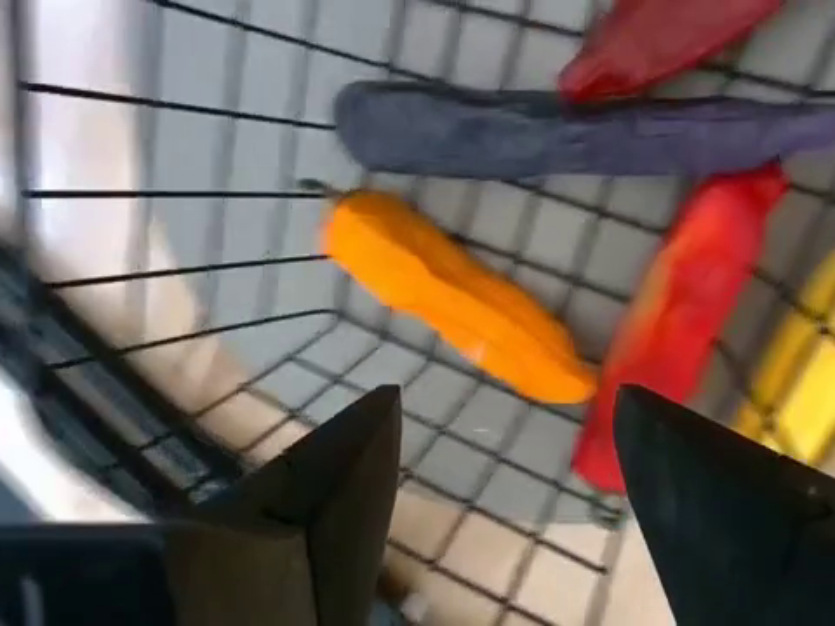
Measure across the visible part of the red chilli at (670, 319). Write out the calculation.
Real size ≈ 3.2 cm
Opposite edges: (634, 303), (715, 340)
Size in pixels = √((715 − 634)² + (340 − 303)²) = 89 px
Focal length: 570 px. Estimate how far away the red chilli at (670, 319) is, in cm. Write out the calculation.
Distance from the camera = focal length × real size / size in pixels = 570 × 3.2 / 89 = 20.5 cm
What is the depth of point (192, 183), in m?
0.326
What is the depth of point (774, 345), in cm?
22.5
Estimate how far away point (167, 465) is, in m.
0.374
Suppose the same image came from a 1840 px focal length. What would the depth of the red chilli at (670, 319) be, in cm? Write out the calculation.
Distance from the camera = focal length × real size / size in pixels = 1840 × 3.2 / 89 = 66.2 cm
